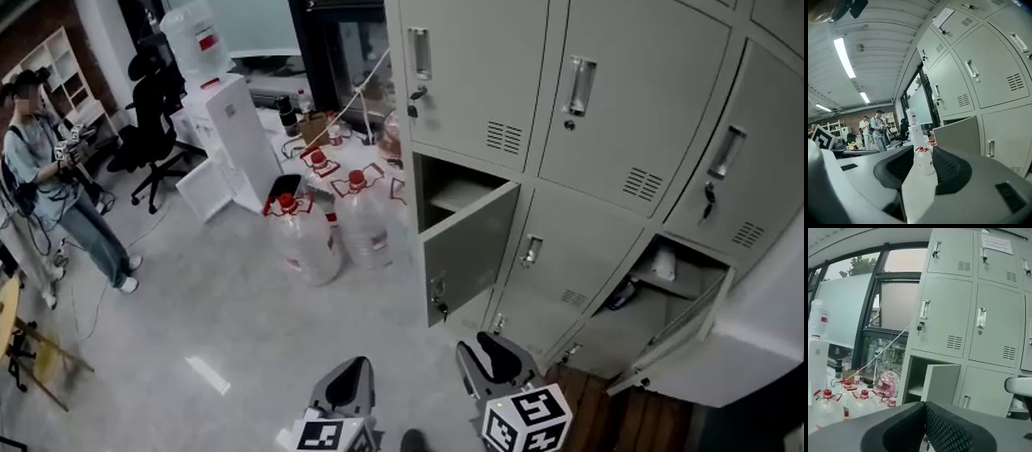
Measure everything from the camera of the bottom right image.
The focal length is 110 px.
Which would the camera see as farther away: the surface at [903, 314] or the open door at [942, 385]? surface at [903, 314]
Which would the camera see as farther away: the surface at [831, 337] or the surface at [946, 308]? surface at [831, 337]
Which would the camera see as farther away: the surface at [875, 350] or the surface at [910, 391]? surface at [875, 350]
What's the z-distance of the surface at [980, 282] from the camera, in inches? Number only. 21.6
